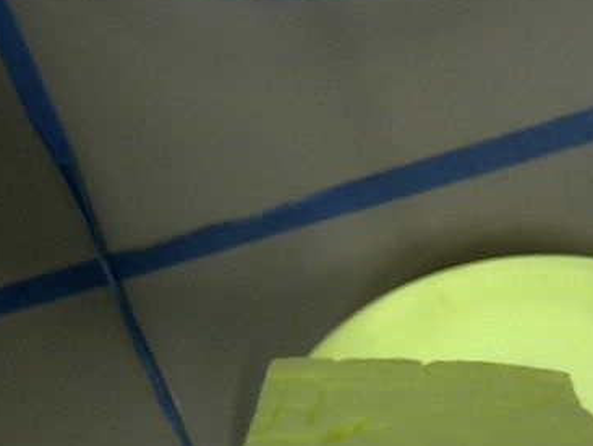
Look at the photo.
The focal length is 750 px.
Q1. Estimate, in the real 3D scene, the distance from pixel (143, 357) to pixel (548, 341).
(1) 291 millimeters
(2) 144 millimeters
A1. (2)

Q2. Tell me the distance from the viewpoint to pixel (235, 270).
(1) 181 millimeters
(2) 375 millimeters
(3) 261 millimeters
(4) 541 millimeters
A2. (3)

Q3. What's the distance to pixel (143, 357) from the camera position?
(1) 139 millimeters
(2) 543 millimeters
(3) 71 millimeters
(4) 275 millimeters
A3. (4)

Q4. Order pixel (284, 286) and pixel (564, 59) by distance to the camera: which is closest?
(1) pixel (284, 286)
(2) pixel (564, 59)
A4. (2)

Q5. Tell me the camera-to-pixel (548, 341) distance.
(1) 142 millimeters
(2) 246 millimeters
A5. (2)

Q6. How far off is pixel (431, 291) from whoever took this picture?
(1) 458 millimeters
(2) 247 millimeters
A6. (2)

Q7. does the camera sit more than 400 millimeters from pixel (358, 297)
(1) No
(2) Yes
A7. (1)

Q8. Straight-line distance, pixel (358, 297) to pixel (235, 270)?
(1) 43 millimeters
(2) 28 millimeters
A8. (1)

